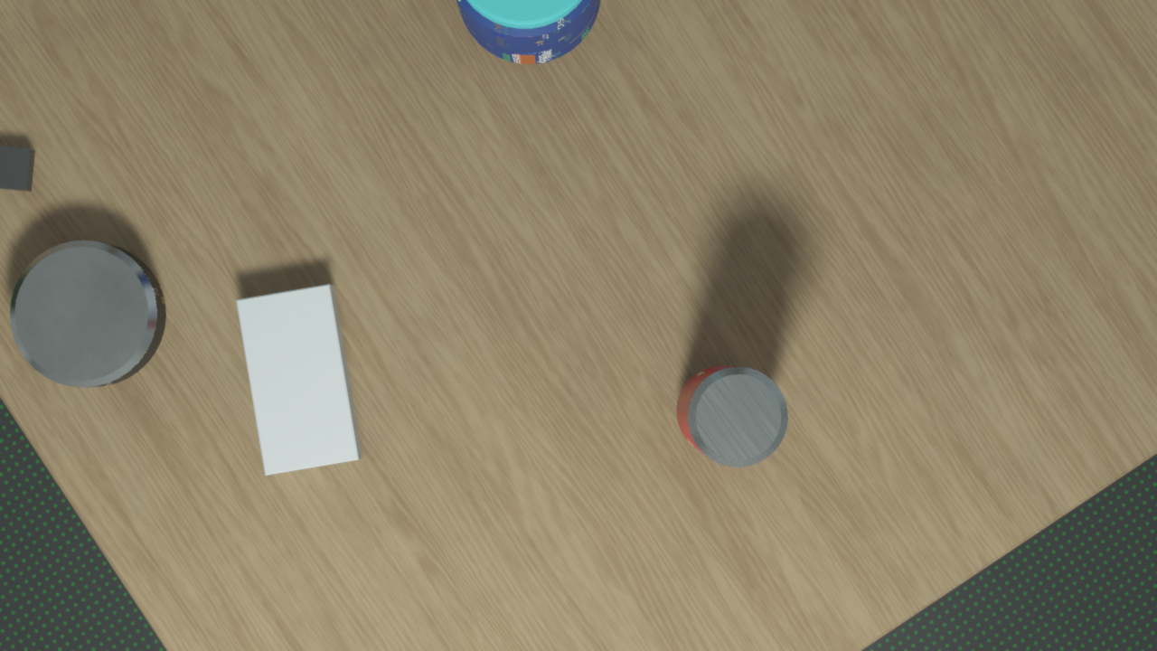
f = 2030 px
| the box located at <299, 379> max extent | 10.3 cm |
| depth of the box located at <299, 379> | 117.7 cm |
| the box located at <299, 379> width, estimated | 5.7 cm |
